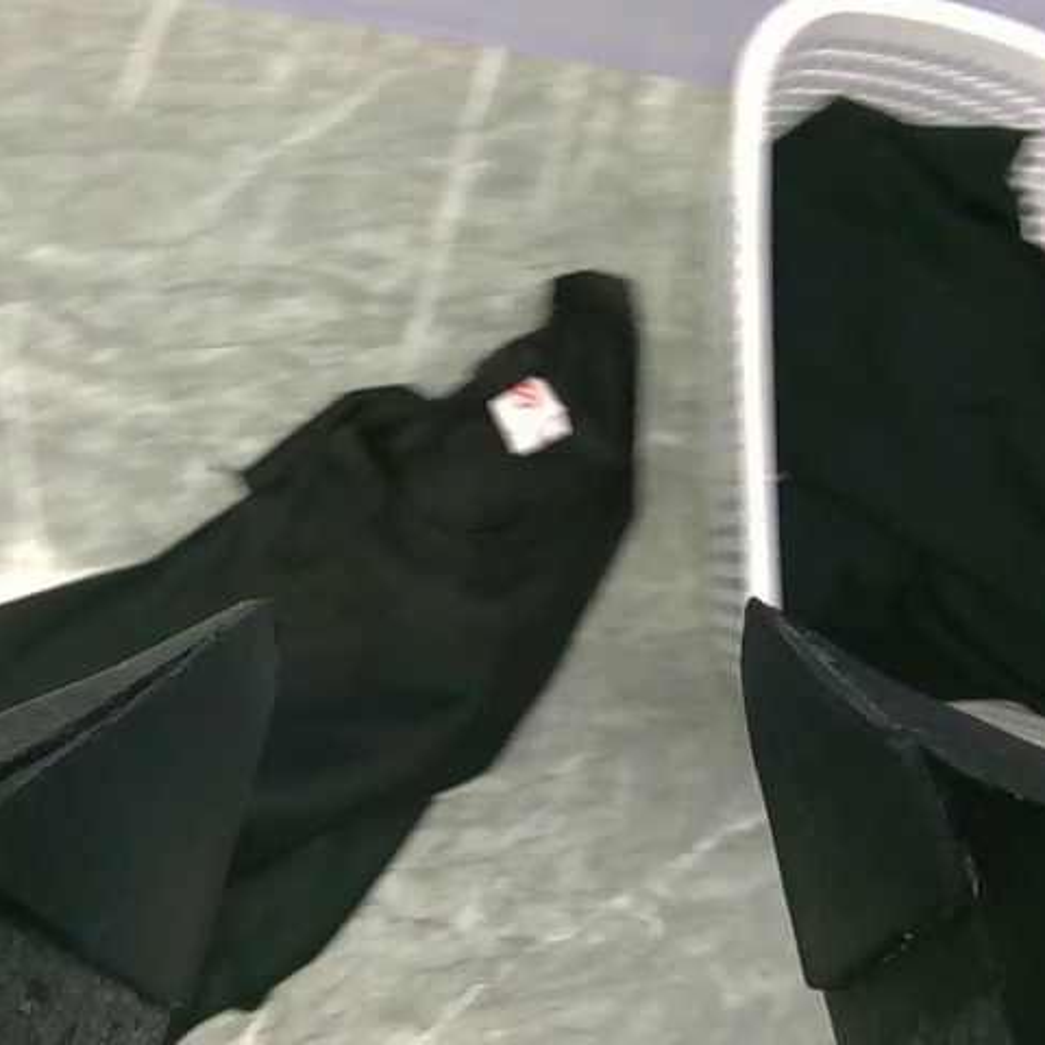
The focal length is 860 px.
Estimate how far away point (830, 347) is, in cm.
41.1
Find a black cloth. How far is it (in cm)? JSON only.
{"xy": [1000, 495], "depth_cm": 39.3}
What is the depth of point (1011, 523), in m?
0.390
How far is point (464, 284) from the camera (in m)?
0.403
